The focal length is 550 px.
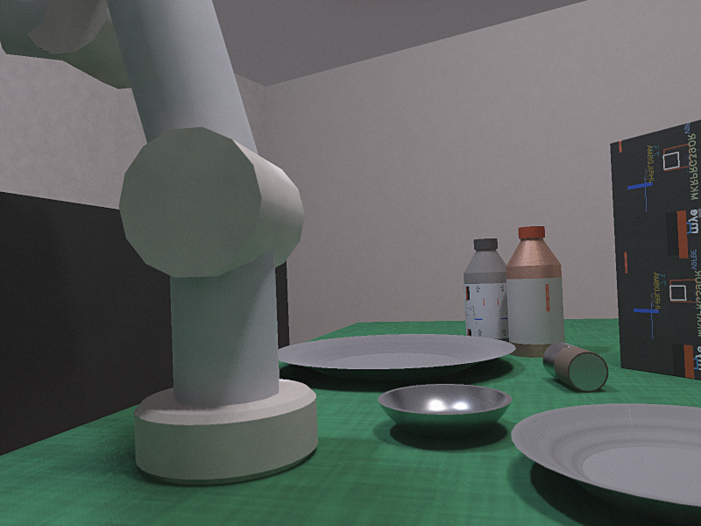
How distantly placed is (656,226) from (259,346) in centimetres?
39.3

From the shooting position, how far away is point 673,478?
252mm

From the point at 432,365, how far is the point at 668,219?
0.26m

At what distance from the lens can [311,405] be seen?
312 mm

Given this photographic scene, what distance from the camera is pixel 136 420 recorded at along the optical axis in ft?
0.98

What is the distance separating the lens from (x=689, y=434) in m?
0.30

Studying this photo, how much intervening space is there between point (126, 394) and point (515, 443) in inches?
22.37

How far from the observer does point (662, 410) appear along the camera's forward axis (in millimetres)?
316

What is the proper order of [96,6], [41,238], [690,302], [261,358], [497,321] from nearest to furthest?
[261,358]
[96,6]
[690,302]
[41,238]
[497,321]

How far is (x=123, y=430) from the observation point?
15.19 inches

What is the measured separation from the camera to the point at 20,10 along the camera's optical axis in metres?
0.43

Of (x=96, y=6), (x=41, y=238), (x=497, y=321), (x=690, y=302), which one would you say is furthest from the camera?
(x=497, y=321)

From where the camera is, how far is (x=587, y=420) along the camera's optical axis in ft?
1.03

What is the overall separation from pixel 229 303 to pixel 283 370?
321mm

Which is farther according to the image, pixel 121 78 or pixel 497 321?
pixel 497 321

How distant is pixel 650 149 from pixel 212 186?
0.42 m

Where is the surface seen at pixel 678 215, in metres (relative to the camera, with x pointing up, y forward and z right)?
(0.042, 0.485, 0.289)

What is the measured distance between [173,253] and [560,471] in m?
0.21

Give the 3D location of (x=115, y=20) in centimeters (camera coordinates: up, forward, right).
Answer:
(14.0, 31.9, -13.6)

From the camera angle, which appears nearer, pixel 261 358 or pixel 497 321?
pixel 261 358

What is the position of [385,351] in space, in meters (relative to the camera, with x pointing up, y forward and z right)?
(-0.109, 0.680, 0.043)

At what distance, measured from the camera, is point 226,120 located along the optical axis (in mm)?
309

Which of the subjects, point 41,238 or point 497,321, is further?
point 497,321
